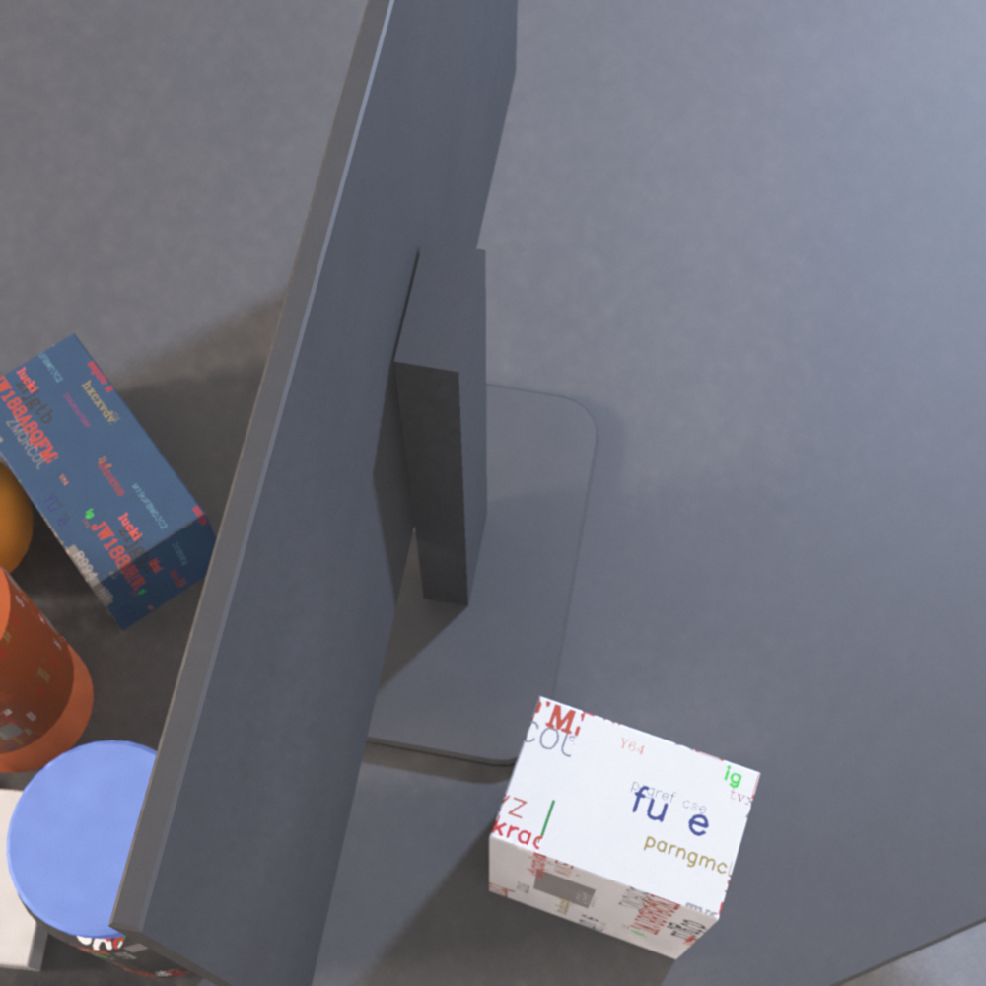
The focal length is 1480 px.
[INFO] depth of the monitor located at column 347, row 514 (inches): 20.6
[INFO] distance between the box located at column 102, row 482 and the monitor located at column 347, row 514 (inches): 11.3
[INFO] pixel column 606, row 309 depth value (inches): 35.1
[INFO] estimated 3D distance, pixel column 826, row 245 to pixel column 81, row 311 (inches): 18.0
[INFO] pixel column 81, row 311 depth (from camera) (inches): 35.1
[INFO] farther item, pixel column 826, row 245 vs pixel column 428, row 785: pixel column 826, row 245
